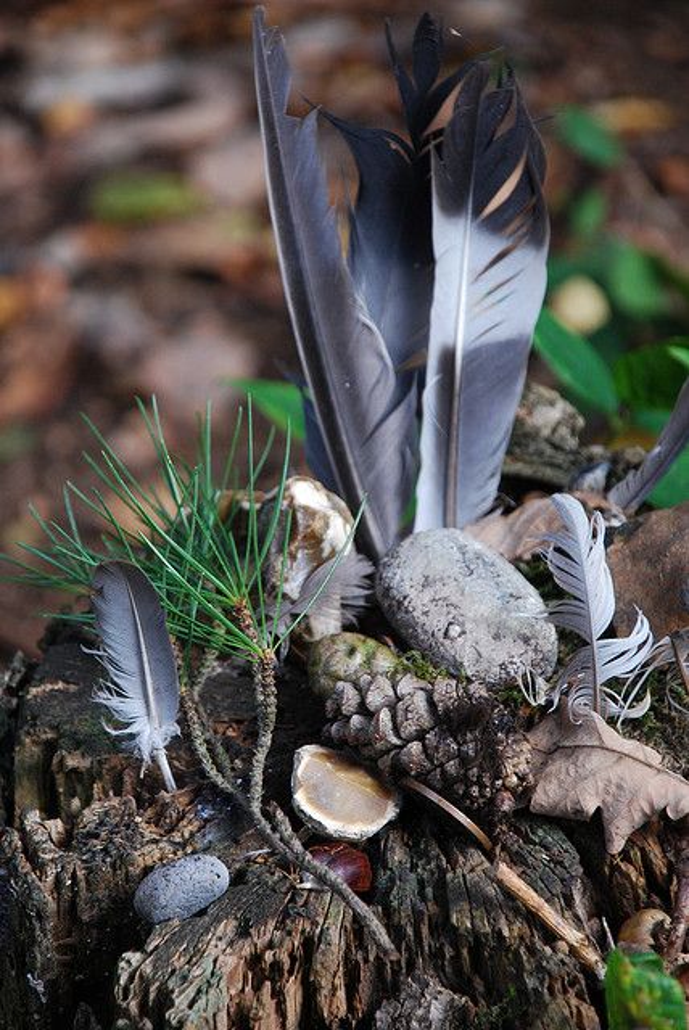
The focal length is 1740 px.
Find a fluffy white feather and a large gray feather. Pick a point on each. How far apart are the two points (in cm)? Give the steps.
Fluffy white feather: at (591, 617), depth ~ 44.7 cm
Large gray feather: at (332, 319), depth ~ 50.1 cm
Offset in the image plane ~ 10.6 cm
Depth offset = 50.1 - 44.7 = 5.4 cm
Straight-line distance = sqrt(offset in the image plane**2 + depth offset**2) = sqrt(10.6**2 + 5.4**2) = 11.9 cm
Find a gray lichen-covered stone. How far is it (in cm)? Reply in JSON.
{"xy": [466, 607], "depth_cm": 46.6}
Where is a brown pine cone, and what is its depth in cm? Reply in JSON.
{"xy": [422, 725], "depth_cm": 44.0}
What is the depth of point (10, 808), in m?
0.486
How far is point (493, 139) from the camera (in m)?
0.497
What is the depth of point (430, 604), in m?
0.469
